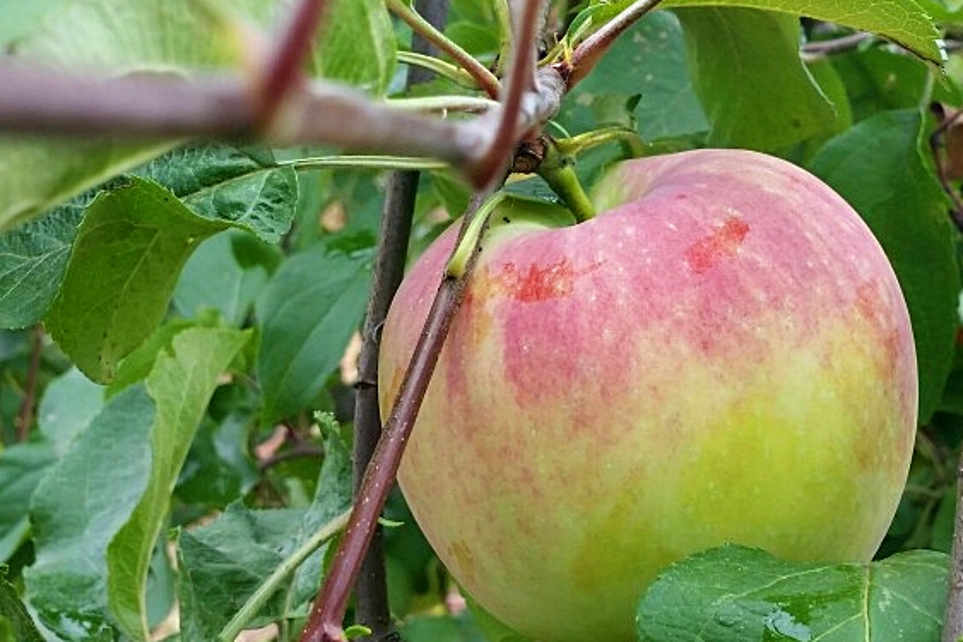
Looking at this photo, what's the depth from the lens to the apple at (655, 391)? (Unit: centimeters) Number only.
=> 27.4
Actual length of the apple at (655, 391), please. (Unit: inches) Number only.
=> 3.3
